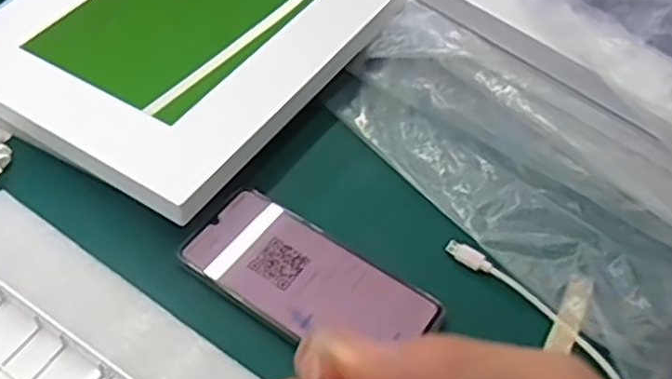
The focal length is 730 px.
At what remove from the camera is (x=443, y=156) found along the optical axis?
51.5cm

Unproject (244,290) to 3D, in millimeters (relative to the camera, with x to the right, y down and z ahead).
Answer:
(-55, 59, 430)

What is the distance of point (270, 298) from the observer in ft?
1.398

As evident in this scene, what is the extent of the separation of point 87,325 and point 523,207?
0.906 ft

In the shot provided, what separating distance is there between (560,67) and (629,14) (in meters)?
0.061

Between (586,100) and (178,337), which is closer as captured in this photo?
(178,337)

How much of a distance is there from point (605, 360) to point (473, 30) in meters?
0.234

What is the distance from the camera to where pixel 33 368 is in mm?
377

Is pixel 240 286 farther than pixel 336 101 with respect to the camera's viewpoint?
No

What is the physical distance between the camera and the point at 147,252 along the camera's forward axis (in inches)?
17.29

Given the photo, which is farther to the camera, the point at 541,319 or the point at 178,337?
the point at 541,319

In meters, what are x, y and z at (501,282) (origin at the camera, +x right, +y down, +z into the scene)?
(0.094, 0.055, 0.458)

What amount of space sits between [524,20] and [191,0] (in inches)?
11.89

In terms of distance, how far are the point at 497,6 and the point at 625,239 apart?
0.170 m

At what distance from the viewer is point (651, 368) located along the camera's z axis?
16.81 inches

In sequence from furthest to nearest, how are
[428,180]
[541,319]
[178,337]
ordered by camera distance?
[428,180] → [541,319] → [178,337]

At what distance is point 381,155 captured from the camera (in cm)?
51.0

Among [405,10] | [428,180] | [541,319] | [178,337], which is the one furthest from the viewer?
[405,10]

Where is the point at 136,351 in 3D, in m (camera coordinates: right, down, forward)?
(-0.111, 0.090, 0.394)

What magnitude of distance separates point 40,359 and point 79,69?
1.307 ft

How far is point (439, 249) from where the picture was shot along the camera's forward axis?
1.548 feet

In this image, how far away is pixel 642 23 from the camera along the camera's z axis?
51.2 centimetres

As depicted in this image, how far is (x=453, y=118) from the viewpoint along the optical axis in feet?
1.739
